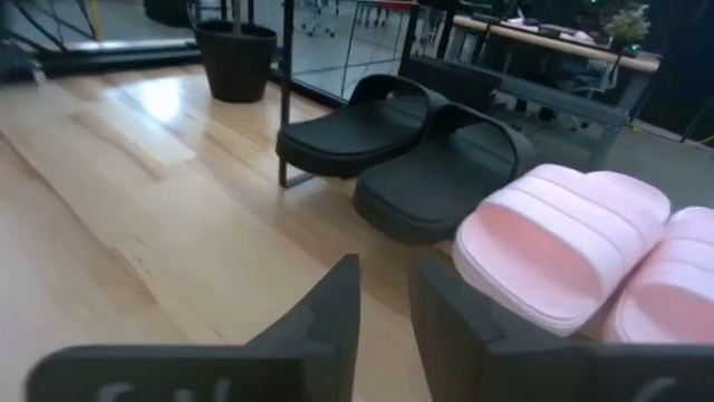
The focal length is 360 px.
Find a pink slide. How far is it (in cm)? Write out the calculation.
Position in the image: (556, 236)
Edge pixels: (506, 186), (617, 284)
Size in the image = √((617 − 506)² + (284 − 186)²) = 148 px
True size ≈ 9.0 cm
Distance from the camera = focal length × true size ÷ size in the image = 360 × 9.0 ÷ 148 = 21.9 cm
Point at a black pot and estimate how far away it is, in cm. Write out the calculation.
Position in the image: (237, 56)
Edge pixels: (203, 61), (271, 61)
Size in the image = 271 − 203 = 68 px
True size ≈ 9.6 cm
Distance from the camera = focal length × true size ÷ size in the image = 360 × 9.6 ÷ 68 = 50.8 cm
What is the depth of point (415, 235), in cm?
25.0
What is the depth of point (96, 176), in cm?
34.7
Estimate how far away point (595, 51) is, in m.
2.13
